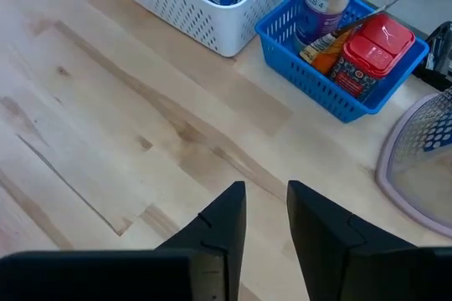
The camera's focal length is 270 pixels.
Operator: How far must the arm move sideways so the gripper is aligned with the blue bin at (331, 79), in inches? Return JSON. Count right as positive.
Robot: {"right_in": 3.1}
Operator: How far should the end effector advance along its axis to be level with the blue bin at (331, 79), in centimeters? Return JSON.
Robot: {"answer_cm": 19.3}
